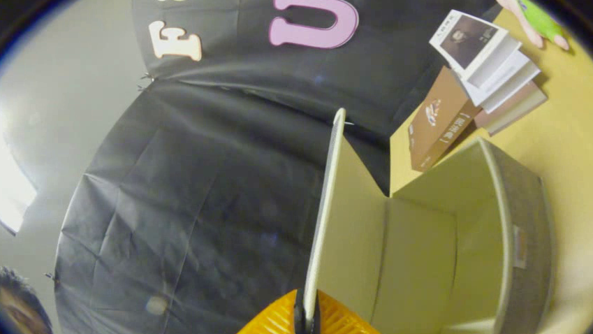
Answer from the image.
Which one is deeper in the image, the spot at pixel (139, 165) or the spot at pixel (128, 221)? Reply in plain English.
Between the spot at pixel (128, 221) and the spot at pixel (139, 165), the more distant from the lens is the spot at pixel (139, 165).
Which one is deeper in the image, the spot at pixel (309, 186) or the spot at pixel (194, 72)? Reply in plain English.
Between the spot at pixel (194, 72) and the spot at pixel (309, 186), the more distant from the lens is the spot at pixel (194, 72).
Which one is deeper in the image, the spot at pixel (288, 68) or the spot at pixel (213, 307)? Reply in plain English.
Between the spot at pixel (213, 307) and the spot at pixel (288, 68), the more distant from the lens is the spot at pixel (288, 68).
What's the camera depth reading for the spot at pixel (296, 163)? Reply in plain English.
From the viewpoint of this photo, the spot at pixel (296, 163) is 891 millimetres away.
